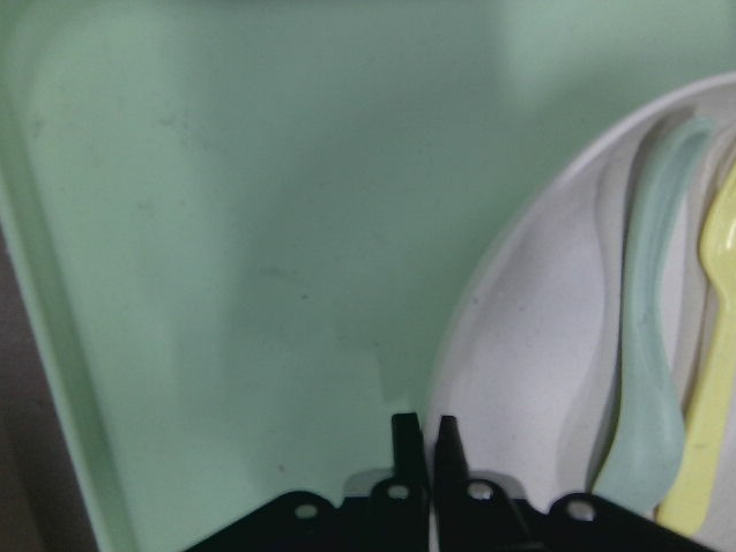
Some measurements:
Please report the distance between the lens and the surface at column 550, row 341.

I'd say 184 mm.

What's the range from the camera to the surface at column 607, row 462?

Looks like 200 mm.

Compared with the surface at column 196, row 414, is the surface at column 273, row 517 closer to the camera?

yes

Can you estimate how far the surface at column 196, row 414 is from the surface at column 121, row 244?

approx 59 mm

